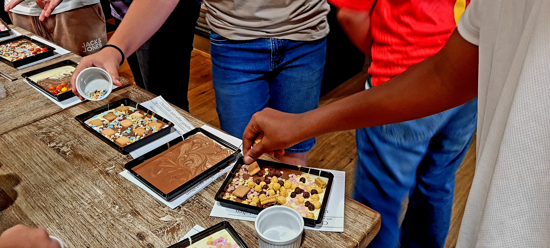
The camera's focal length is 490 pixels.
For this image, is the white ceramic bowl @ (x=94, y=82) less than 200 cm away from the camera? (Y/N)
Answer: Y
